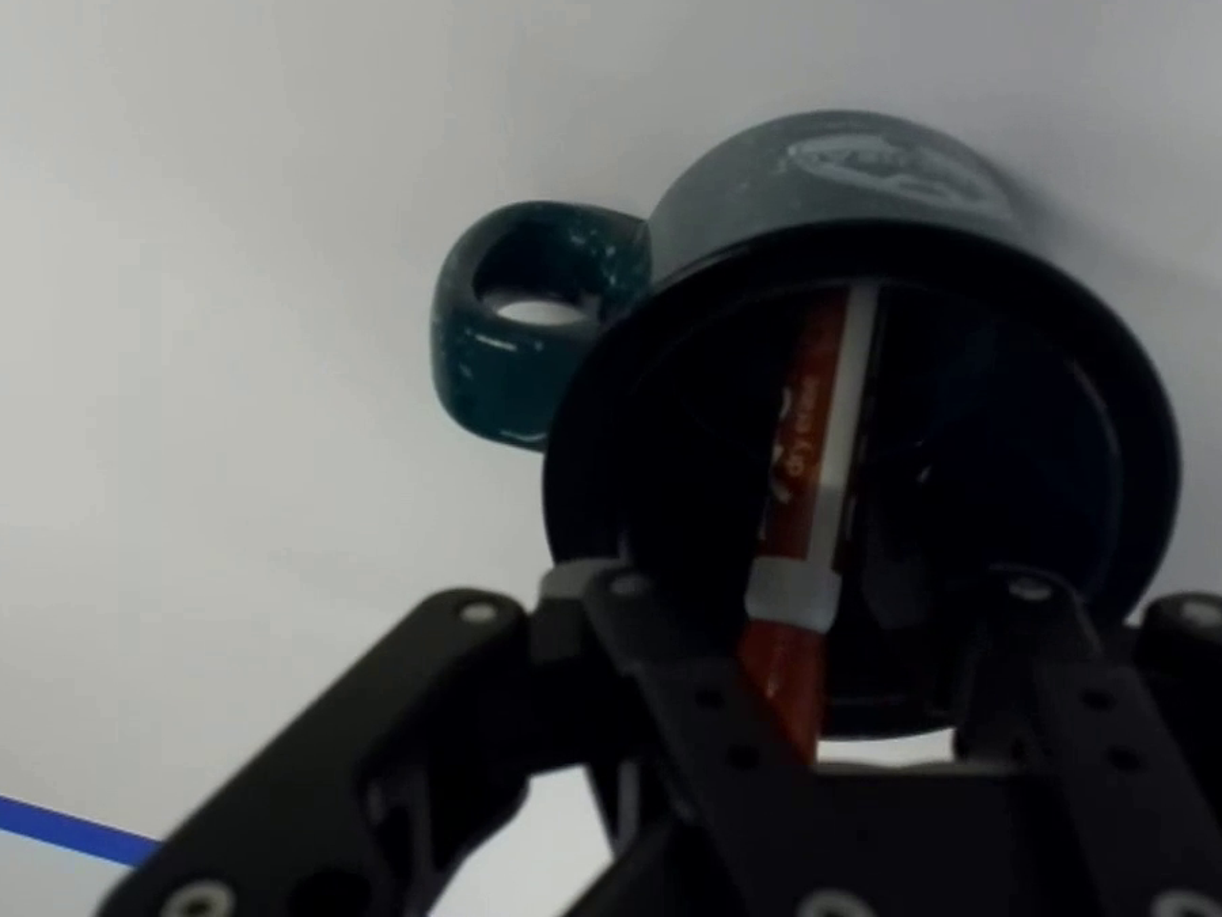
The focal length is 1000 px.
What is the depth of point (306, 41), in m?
0.227
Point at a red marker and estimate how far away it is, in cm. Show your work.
Location: (813, 440)
Opposite edges: (765, 515), (840, 526)
Apparent span = sqrt((840 - 765)^2 + (526 - 515)^2) = 76 px
Physical span: about 1.5 cm
Depth = focal length * physical span / apparent span = 1000 * 1.5 / 76 = 19.7 cm
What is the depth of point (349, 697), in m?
0.104
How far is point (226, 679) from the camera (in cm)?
35.4
